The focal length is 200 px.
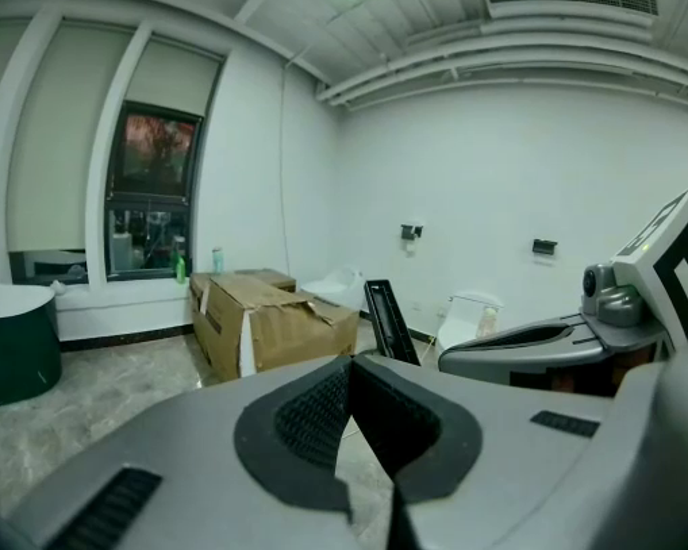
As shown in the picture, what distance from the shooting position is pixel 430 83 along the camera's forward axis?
1.443 meters

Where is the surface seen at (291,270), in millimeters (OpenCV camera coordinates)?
(-564, -39, 2146)

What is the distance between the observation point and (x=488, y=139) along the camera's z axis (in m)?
1.286

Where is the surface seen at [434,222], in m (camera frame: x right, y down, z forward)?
(0.821, -0.469, 1.705)

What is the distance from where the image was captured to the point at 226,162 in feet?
4.665

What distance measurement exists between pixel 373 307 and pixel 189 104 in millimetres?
2203

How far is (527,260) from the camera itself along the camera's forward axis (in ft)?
4.154

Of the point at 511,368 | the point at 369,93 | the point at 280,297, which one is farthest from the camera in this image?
the point at 369,93

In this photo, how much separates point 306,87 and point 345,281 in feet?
7.354

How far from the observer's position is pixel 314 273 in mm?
2363

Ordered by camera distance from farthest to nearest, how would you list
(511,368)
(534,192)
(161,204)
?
(161,204), (534,192), (511,368)

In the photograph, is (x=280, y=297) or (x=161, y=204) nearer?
(x=280, y=297)

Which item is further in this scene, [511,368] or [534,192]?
[534,192]

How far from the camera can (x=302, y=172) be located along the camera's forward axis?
6.495 feet

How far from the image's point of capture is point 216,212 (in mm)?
1473

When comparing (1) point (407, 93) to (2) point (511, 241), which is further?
(1) point (407, 93)

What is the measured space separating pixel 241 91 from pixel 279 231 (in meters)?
1.397

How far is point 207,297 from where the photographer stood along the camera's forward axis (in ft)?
3.255

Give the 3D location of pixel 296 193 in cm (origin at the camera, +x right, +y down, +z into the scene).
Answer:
(-50.1, -84.5, 200.1)

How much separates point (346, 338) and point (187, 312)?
1341 millimetres

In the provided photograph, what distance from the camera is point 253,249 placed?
5.880 ft

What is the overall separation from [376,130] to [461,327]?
212.2cm

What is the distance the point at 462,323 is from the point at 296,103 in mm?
2607
